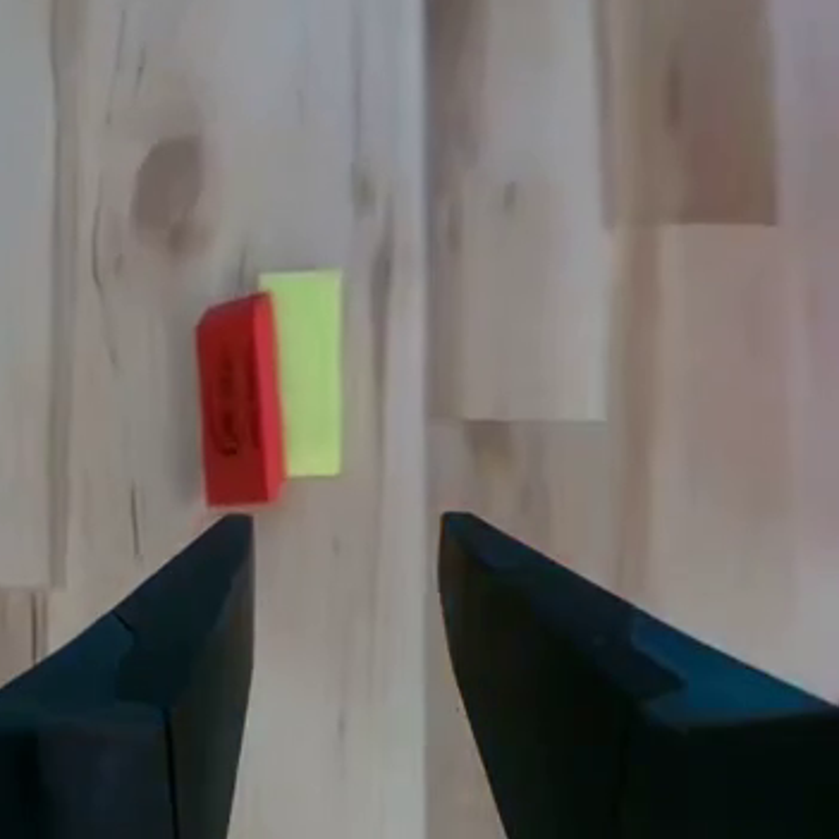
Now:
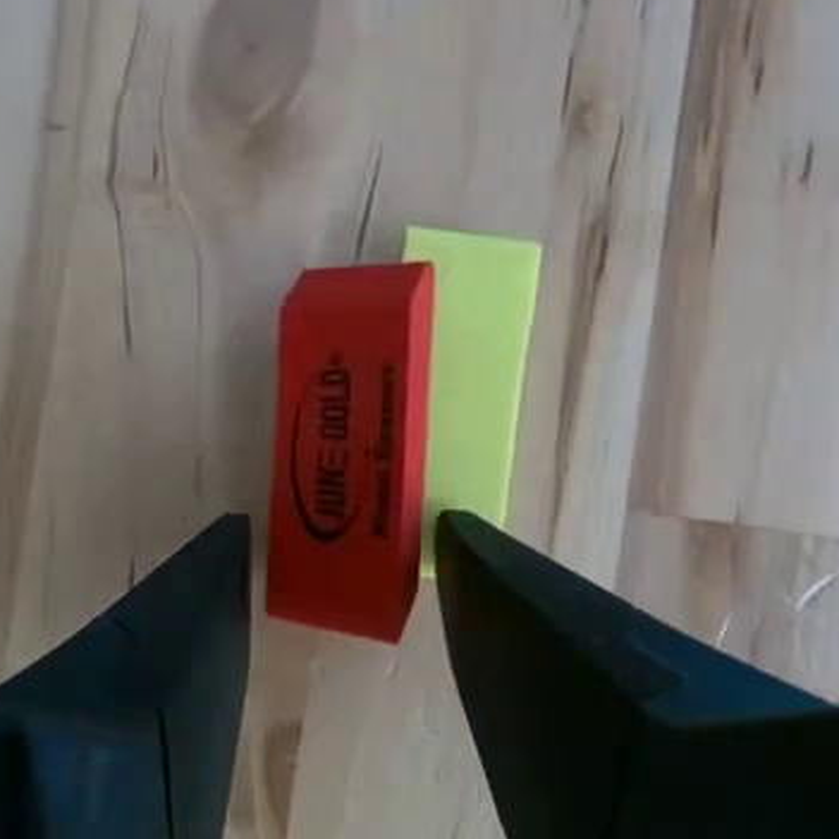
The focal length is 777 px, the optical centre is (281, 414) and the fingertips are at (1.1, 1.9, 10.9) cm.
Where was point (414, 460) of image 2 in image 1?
[271, 404]
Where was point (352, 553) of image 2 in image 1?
[244, 459]
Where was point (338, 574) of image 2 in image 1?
[238, 472]
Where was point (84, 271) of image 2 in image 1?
[86, 324]
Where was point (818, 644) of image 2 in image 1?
[567, 495]
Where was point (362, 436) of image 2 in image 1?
[241, 393]
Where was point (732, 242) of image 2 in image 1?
[468, 252]
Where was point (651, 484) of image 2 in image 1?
[436, 402]
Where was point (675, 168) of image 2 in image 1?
[425, 218]
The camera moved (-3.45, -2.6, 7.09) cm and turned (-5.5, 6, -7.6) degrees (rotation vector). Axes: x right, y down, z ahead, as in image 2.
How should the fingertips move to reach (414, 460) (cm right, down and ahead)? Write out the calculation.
In image 1: (271, 404)
Lens distortion: small
Corrected for the turn = (271, 404) rotated by (5.5, -6, 7.6) degrees = (196, 322)
Shift in x = 196 - 414 = -218 px
Pixels from centre = 196 - 281 = -85 px
Depth = (focal length * move right - pixels from centre * move ahead) / shift = (777 * (-3.45) - (-85) * 7.09) / (-218) = (-2680.65 - (-602.65)) / (-218) = -2078 / (-218) = 9.5 cm
Right of the camera = (x - centre x) * depth / focal length = (414 - 281) * 9.5 / 777 = 1.6 cm
Down from the camera = (y - centre y) * depth / focal length = (460 - 414) * 9.5 / 777 = 0.6 cm
From the fingertips = (right, down, depth) - fingertips = (1.6, 0.6, 9.5) - (1.1, 1.9, 10.9) = (0.5, -1.3, -1.4) cm
Would the fingertips close on that exact spot? maybe
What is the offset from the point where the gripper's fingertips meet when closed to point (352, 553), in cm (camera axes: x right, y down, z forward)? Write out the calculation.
In image 1: (244, 459)
Lens distortion: small
Corrected for the turn = (244, 459) rotated by (5.5, -6, 7.6) degrees = (161, 374)
Shift in x = 161 - 352 = -191 px
Pixels from centre = 161 - 281 = -120 px
Depth = (focal length * move right - pixels from centre * move ahead) / shift = (777 * (-3.45) - (-120) * 7.09) / (-191) = (-2680.65 - (-850.8)) / (-191) = -1829.85 / (-191) = 9.6 cm
Right of the camera = (x - centre x) * depth / focal length = (352 - 281) * 9.6 / 777 = 0.9 cm
Down from the camera = (y - centre y) * depth / focal length = (553 - 414) * 9.6 / 777 = 1.7 cm
From the fingertips = (right, down, depth) - fingertips = (0.9, 1.7, 9.6) - (1.1, 1.9, 10.9) = (-0.2, -0.2, -1.3) cm
Would the fingertips close on that exact spot? yes
